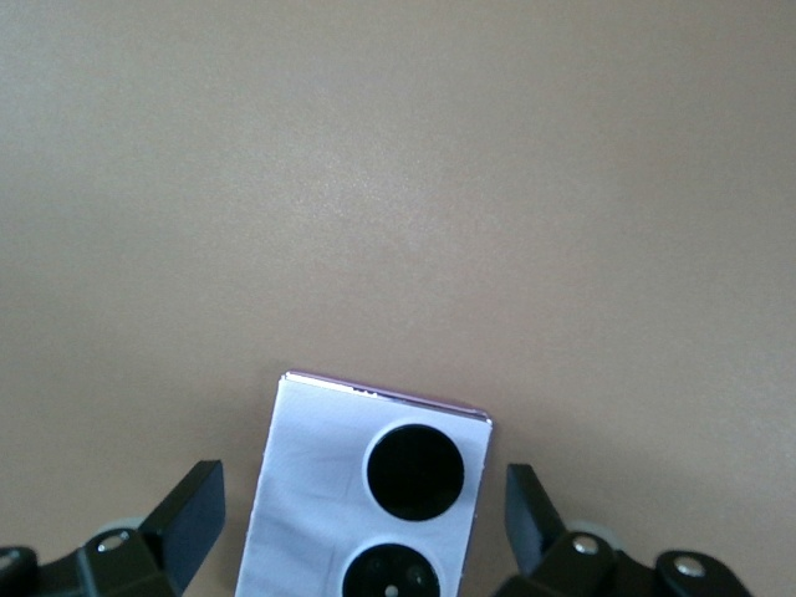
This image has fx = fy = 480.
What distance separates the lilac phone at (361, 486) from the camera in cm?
15.8cm
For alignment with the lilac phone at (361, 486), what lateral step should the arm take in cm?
0.2cm to the left
